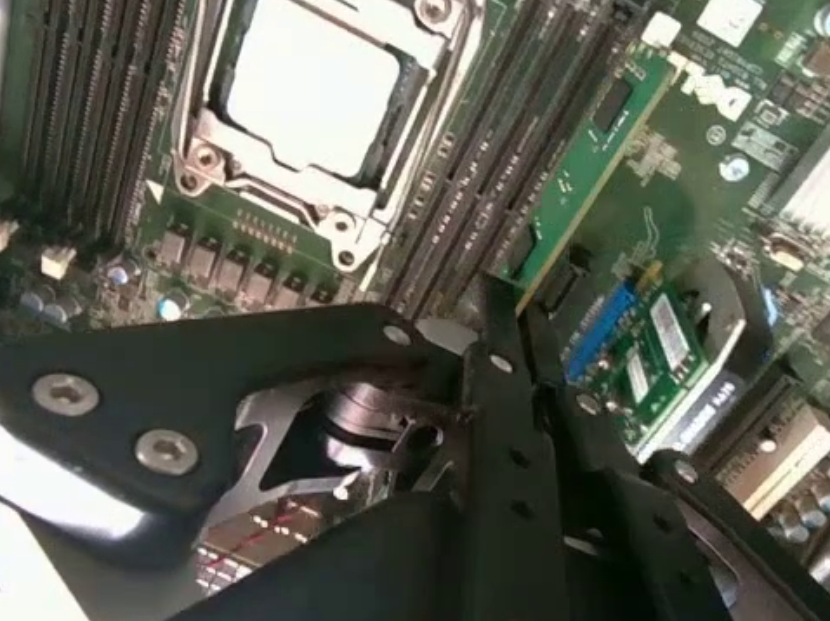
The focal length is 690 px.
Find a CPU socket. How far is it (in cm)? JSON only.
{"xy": [341, 61], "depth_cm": 19.4}
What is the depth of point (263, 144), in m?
0.208
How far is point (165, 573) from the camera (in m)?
0.074
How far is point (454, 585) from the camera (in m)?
0.073
